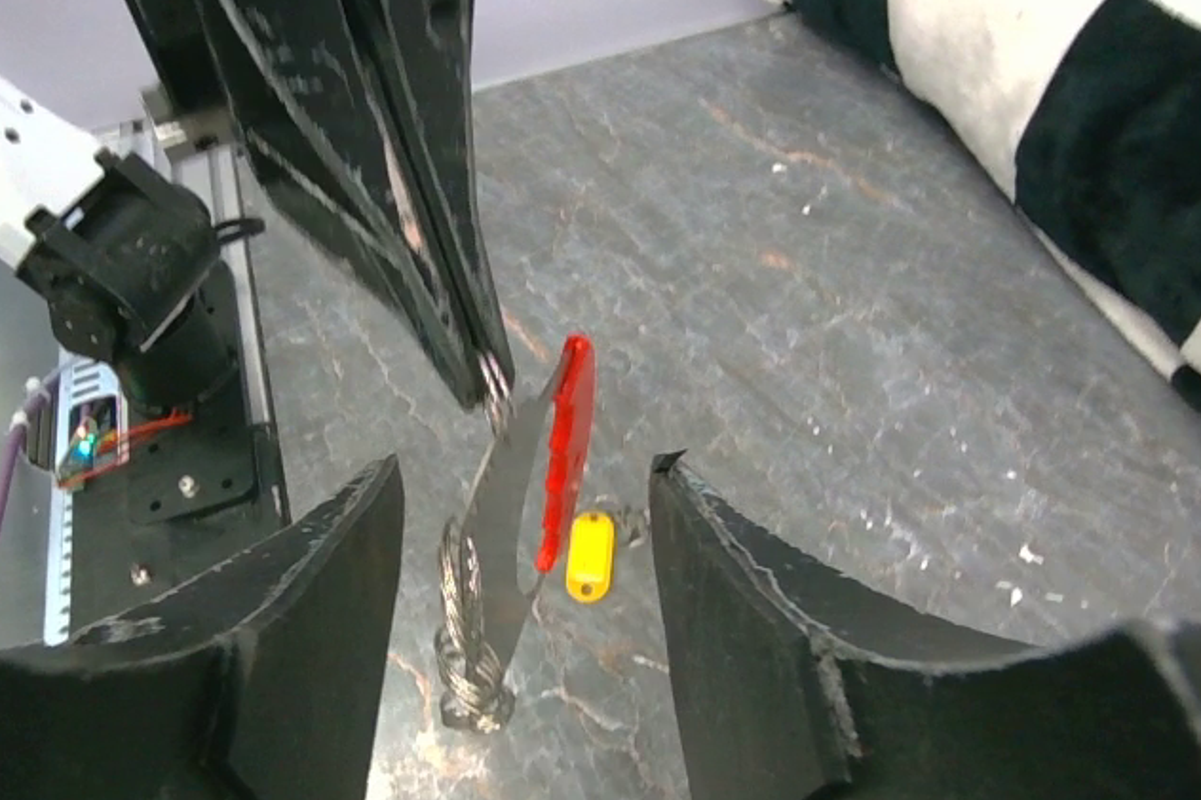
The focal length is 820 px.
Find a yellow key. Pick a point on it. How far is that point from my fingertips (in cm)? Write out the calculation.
Where the fingertips would meet: at (525, 475), depth: about 15.0 cm
Yellow key: at (590, 555), depth: about 41.7 cm
Forward = object depth - fingertip depth = 41.7 - 15.0 = 26.7 cm
Right of the fingertips: about 3.0 cm
Down from the fingertips: about 7.1 cm
Straight-line distance = sqrt(forward^2 + right^2 + down^2) = sqrt(26.7^2 + 3.0^2 + 7.1^2) = 27.8 cm
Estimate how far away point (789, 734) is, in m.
0.067
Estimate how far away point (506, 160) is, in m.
0.626
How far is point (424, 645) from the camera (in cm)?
40.1
